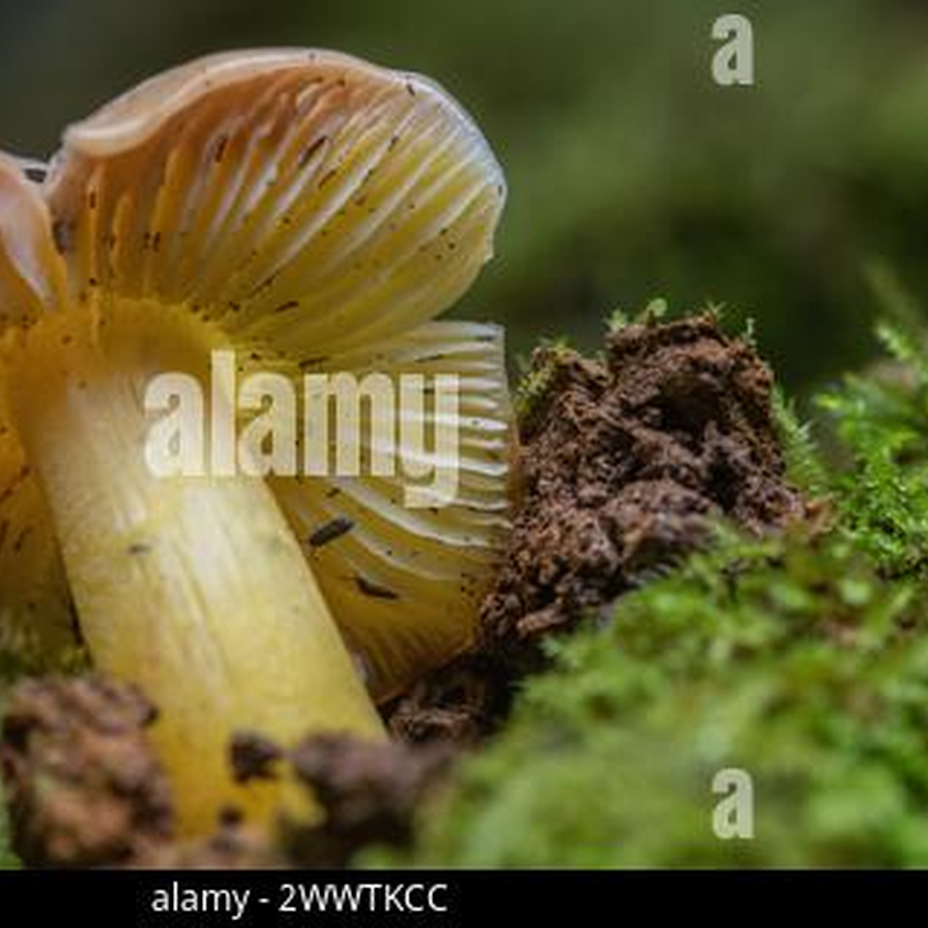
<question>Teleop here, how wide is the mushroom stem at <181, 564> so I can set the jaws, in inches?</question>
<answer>0.7 inches</answer>
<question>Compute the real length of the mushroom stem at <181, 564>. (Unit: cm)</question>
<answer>4.2 centimeters</answer>
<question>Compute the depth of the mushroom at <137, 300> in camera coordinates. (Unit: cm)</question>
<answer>17.0 centimeters</answer>
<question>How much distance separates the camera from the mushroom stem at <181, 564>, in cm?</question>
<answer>16.0 centimeters</answer>
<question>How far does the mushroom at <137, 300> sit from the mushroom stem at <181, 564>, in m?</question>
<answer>0.023 meters</answer>
